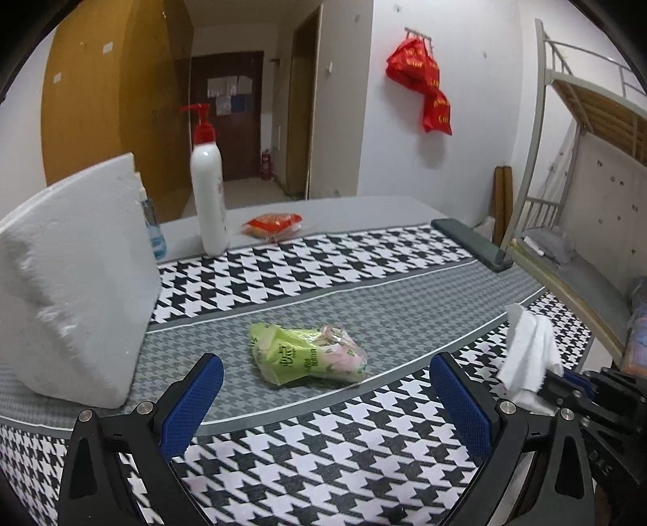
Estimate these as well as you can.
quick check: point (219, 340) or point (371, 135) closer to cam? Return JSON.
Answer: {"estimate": "point (219, 340)"}
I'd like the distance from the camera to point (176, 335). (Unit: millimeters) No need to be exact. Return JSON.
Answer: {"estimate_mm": 203}
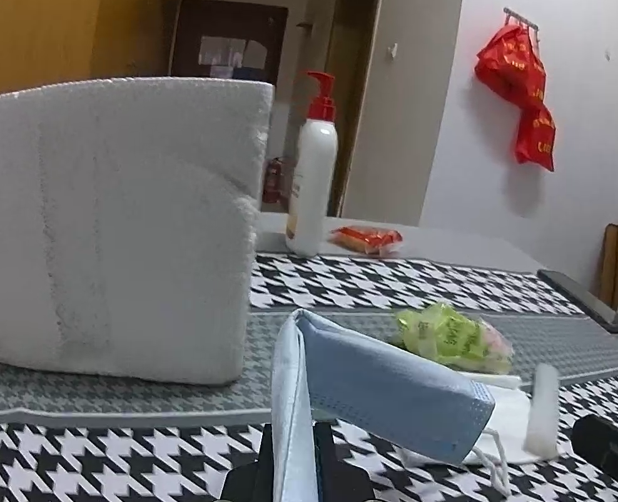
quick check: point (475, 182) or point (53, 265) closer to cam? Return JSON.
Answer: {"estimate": "point (53, 265)"}
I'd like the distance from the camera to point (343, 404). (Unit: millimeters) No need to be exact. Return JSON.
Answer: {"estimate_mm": 125}
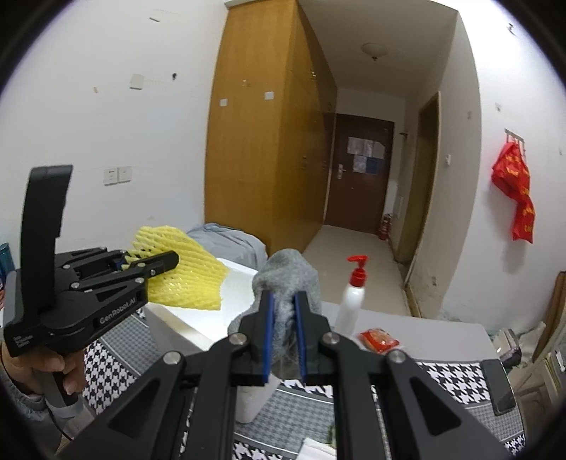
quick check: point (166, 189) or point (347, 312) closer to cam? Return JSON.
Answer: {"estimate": "point (347, 312)"}
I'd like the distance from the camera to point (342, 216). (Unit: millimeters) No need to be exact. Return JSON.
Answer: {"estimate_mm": 3820}
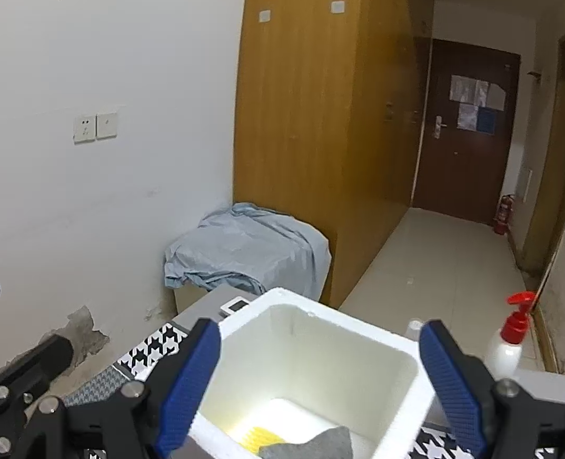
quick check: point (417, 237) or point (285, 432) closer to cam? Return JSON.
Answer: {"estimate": "point (285, 432)"}
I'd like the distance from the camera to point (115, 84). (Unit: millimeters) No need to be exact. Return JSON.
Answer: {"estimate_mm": 930}
